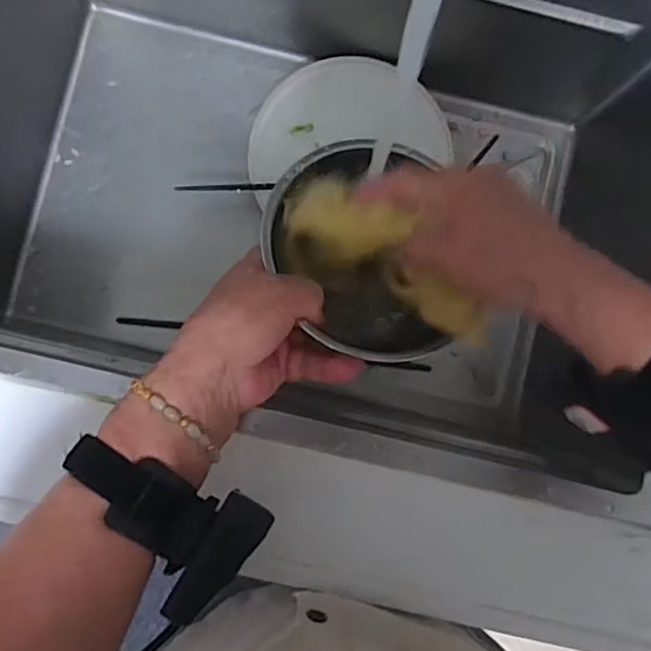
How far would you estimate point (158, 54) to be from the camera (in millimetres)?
641

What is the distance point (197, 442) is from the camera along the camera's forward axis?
316mm

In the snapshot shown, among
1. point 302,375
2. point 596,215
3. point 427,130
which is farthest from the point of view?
point 596,215

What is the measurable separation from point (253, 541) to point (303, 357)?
0.112 metres

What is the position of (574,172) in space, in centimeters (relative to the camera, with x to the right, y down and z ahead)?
(28.0, -17.4, 68.4)

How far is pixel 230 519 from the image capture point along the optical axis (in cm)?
32.5

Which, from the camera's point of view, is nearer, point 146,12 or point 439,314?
point 439,314

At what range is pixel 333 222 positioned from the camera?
1.244ft

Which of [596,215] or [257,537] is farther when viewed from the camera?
[596,215]

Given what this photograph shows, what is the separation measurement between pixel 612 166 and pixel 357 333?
0.378 m

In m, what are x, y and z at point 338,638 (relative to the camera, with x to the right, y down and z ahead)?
(0.007, 0.166, 0.325)

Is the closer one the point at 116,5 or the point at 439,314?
the point at 439,314

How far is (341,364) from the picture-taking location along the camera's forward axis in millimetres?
369

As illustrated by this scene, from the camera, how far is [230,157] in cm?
66.1

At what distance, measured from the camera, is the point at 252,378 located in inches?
13.51

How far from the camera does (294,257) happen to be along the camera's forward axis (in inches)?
16.56

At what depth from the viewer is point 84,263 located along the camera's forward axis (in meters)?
0.639

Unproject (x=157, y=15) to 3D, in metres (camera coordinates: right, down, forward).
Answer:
(-0.183, -0.337, 0.657)

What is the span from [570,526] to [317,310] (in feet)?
0.735

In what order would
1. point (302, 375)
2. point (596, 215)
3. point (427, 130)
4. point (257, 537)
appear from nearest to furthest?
point (257, 537) < point (302, 375) < point (427, 130) < point (596, 215)

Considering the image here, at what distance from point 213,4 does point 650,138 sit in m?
0.471

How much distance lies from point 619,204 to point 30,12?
2.087 feet

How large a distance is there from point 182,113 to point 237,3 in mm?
133
